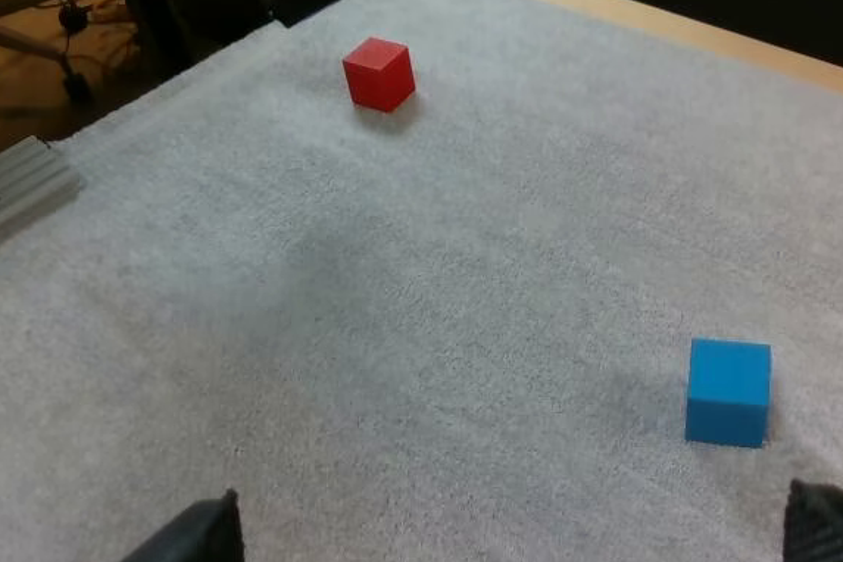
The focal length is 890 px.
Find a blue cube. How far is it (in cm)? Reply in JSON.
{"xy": [727, 393], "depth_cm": 45.8}
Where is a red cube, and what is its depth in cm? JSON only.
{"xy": [378, 72], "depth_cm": 70.1}
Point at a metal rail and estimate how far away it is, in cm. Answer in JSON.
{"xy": [22, 180], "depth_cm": 69.3}
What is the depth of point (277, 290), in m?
0.601
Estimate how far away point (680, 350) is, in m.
0.527
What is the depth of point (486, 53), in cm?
77.1
